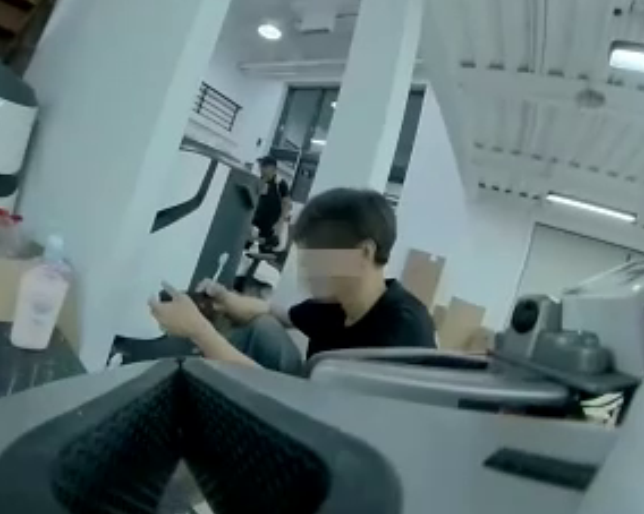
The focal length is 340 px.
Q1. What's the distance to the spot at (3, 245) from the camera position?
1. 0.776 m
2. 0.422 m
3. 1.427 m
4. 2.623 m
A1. 1

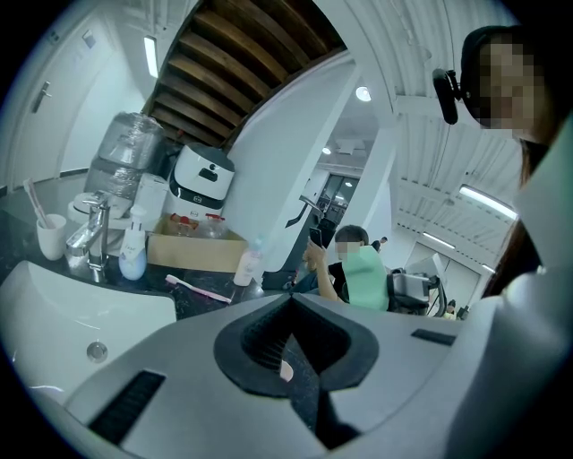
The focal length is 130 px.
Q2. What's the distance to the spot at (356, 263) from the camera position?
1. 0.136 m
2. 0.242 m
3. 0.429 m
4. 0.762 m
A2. 1

